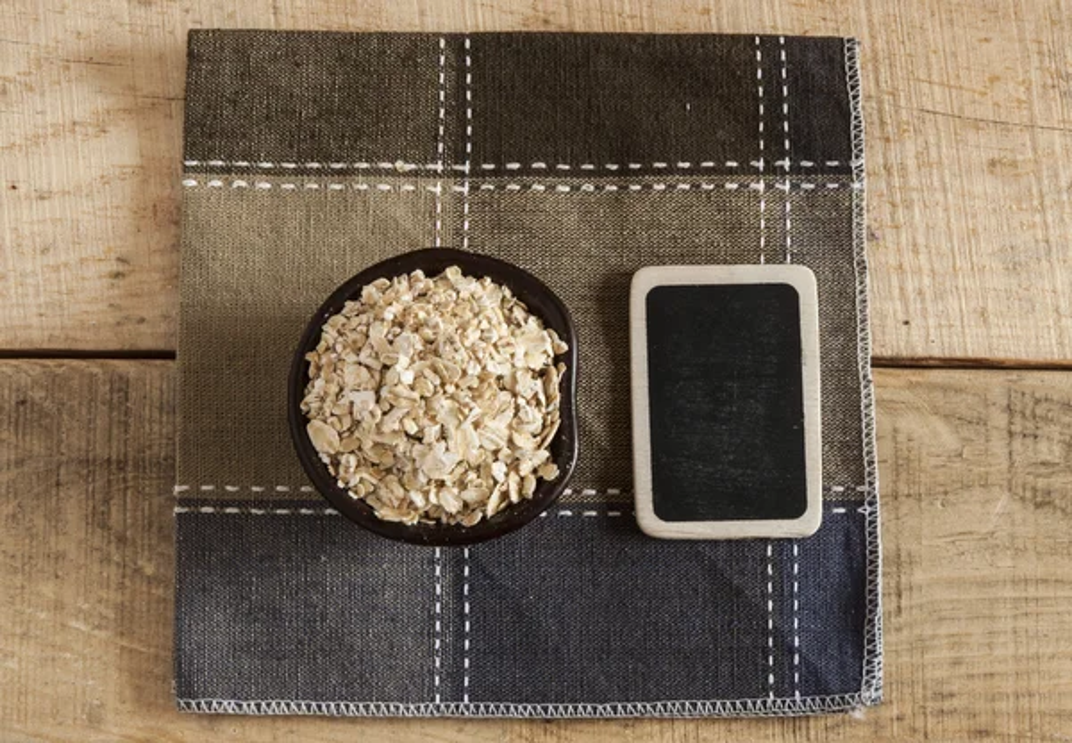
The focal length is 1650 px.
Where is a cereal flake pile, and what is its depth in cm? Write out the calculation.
Position in the image: (435, 399)
Edge pixels: (306, 358), (554, 433)
Apparent span = √((554 − 306)² + (433 − 358)²) = 259 px
True span ≈ 7.5 cm
Distance from the camera = focal length × true span ÷ apparent span = 1650 × 7.5 ÷ 259 = 47.8 cm
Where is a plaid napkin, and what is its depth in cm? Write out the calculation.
Position in the image: (583, 229)
Edge pixels: (502, 36), (524, 711)
Apparent span = √((524 − 502)² + (711 − 36)²) = 675 px
True span ≈ 21.5 cm
Distance from the camera = focal length × true span ÷ apparent span = 1650 × 21.5 ÷ 675 = 52.6 cm
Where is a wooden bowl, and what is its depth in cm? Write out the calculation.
Position in the image: (560, 442)
Edge pixels: (395, 538), (485, 256)
Apparent span = √((485 − 395)² + (538 − 256)²) = 296 px
True span ≈ 8.7 cm
Distance from the camera = focal length × true span ÷ apparent span = 1650 × 8.7 ÷ 296 = 48.5 cm
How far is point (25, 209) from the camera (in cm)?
53.4
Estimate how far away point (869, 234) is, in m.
0.538
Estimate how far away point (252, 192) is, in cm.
52.4
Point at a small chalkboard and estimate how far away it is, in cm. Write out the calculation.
Position in the image: (728, 402)
Edge pixels: (720, 267), (731, 534)
Apparent span = √((731 − 720)² + (534 − 267)²) = 267 px
True span ≈ 8.4 cm
Distance from the camera = focal length × true span ÷ apparent span = 1650 × 8.4 ÷ 267 = 51.9 cm
